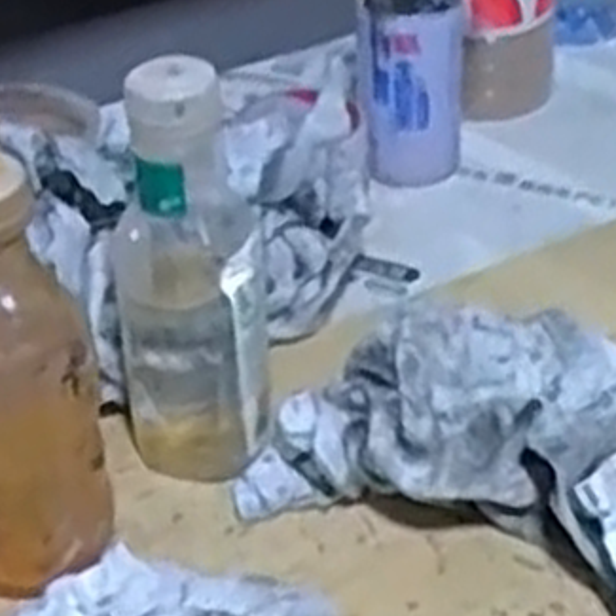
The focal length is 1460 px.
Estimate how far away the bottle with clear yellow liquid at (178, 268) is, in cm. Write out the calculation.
Edges: (170, 55), (203, 481)
True size ~ 19.4 cm
Size in pixels = sqrt((203 - 170)**2 + (481 - 55)**2) = 427 px
Distance from the camera = focal length * true size / size in pixels = 1460 * 19.4 / 427 = 66.3 cm
